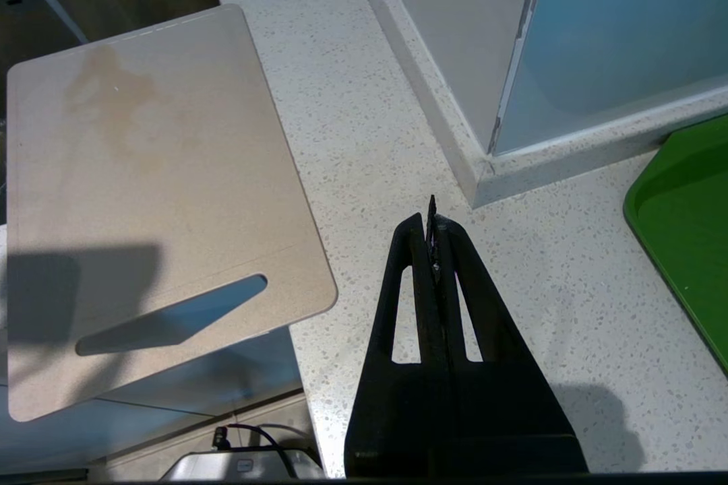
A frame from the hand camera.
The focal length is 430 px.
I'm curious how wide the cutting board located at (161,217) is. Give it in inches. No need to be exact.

10 inches

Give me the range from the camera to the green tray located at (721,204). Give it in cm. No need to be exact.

36 centimeters

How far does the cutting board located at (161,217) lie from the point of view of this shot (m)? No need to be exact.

0.37 meters

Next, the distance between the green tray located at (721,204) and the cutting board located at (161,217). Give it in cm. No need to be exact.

47 centimeters

